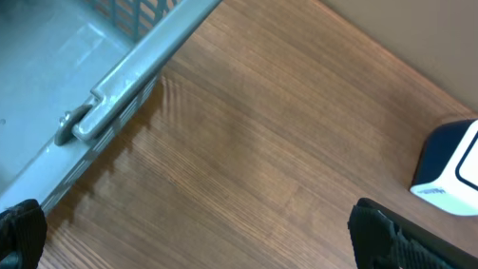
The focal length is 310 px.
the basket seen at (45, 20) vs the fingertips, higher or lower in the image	Higher
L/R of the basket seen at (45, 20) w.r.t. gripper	Left
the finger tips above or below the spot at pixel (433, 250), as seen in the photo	Above
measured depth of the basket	16 inches
